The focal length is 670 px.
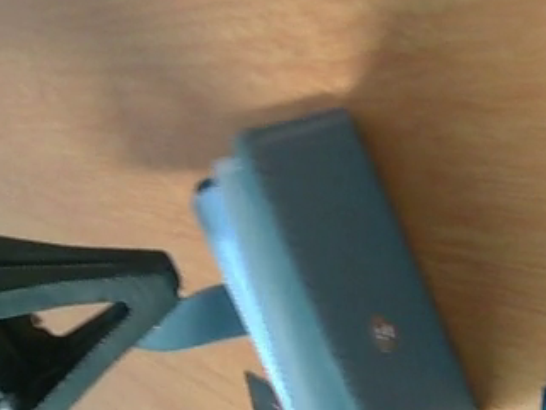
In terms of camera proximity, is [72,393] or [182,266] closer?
[72,393]

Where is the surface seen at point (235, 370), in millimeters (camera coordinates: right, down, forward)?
(-17, 79, 320)

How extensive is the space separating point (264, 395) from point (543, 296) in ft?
0.57

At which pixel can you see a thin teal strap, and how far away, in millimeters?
(193, 315), 279 millimeters

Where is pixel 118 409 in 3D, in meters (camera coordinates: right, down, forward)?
(-0.112, 0.150, 0.498)

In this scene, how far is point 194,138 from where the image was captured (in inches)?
10.58

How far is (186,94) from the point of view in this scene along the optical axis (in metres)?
0.26

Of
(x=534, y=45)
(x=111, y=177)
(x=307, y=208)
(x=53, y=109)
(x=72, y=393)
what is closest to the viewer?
(x=534, y=45)

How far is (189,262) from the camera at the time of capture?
1.033 ft

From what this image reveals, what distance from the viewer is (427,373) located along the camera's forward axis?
182 mm

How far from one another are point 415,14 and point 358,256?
0.205 ft

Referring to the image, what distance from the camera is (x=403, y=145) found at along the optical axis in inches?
7.22

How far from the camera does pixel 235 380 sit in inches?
12.81

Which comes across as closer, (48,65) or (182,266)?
(182,266)

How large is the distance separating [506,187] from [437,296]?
0.05 metres

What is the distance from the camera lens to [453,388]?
0.19 m

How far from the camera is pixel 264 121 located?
22.9cm

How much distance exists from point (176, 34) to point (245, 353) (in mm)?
142
